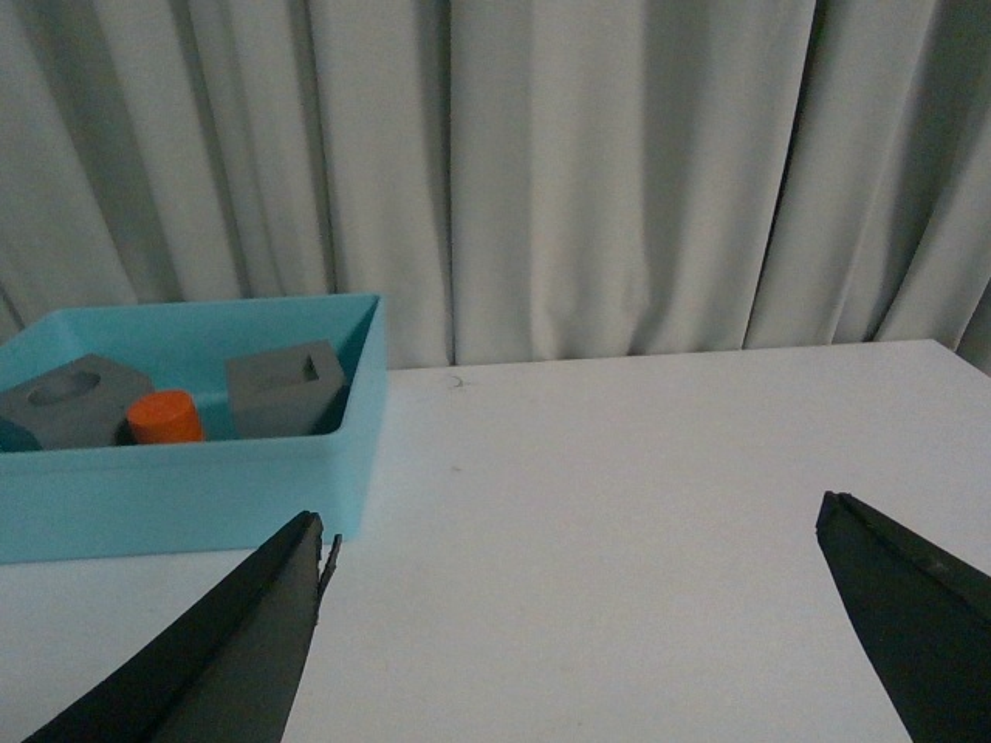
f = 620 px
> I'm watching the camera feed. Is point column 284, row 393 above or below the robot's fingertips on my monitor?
above
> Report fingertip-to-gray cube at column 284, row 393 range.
approx. 41.1 centimeters
